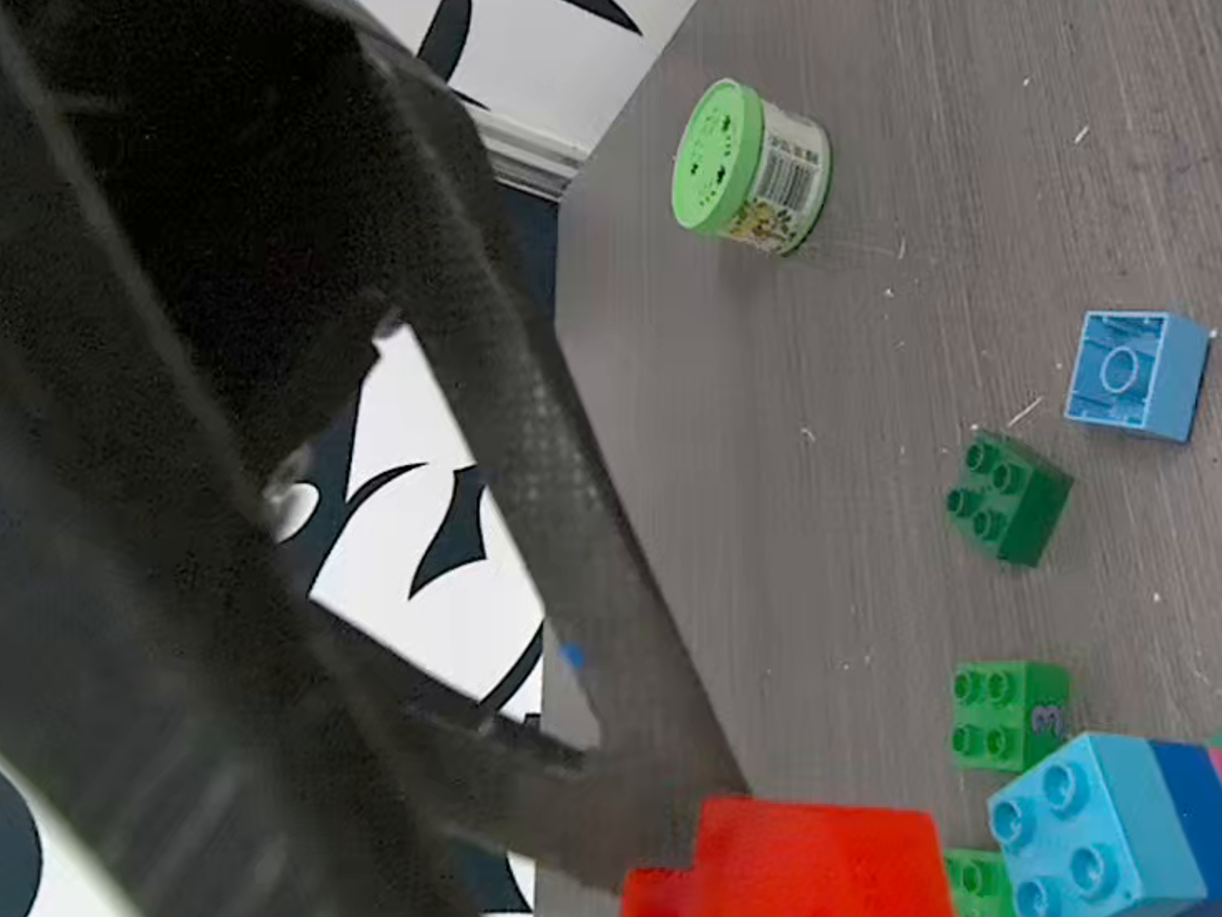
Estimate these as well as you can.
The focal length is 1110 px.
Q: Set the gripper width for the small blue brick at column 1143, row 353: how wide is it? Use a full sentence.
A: The breadth of the small blue brick at column 1143, row 353 is about 3.7 centimeters.
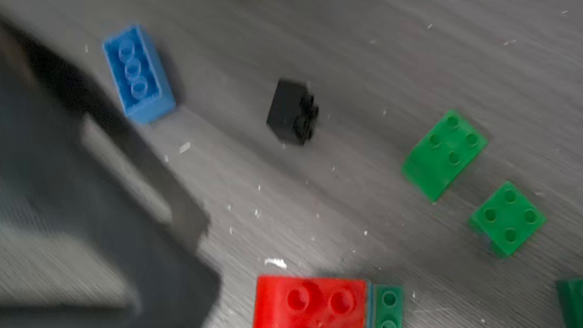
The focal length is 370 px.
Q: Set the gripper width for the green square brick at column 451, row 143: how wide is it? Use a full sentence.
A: The breadth of the green square brick at column 451, row 143 is about 3.1 centimeters.
